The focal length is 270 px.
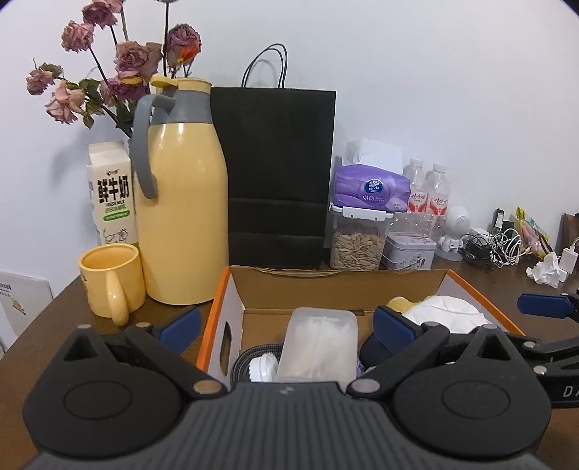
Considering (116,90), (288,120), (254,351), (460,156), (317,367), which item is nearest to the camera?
(317,367)

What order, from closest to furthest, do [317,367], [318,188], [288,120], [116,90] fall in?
[317,367]
[116,90]
[288,120]
[318,188]

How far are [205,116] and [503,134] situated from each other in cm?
77.8

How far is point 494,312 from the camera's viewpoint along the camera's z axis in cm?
25.3

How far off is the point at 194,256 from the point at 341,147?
38.3 cm

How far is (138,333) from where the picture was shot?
0.082 m

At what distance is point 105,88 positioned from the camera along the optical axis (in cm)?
36.4

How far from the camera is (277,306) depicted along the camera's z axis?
359 mm

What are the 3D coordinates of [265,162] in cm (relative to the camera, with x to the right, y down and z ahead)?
(-3.9, -13.6, 45.0)

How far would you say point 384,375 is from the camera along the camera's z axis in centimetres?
6.4

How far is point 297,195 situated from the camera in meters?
0.468

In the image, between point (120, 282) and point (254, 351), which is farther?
point (120, 282)

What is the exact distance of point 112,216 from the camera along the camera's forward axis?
1.278 ft

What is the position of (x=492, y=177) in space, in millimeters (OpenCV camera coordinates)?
(582, -182, 591)

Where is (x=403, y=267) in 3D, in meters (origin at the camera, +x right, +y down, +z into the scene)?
(0.230, 0.051, 0.502)

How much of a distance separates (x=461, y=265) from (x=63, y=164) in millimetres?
1041

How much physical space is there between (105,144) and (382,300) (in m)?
0.521

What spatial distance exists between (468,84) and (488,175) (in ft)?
0.857

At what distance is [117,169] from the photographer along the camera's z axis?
0.375 meters

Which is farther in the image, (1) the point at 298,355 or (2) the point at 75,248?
(2) the point at 75,248

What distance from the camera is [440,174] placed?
1.817 feet

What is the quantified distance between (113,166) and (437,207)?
2.175 feet

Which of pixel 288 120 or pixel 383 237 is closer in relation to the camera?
pixel 288 120
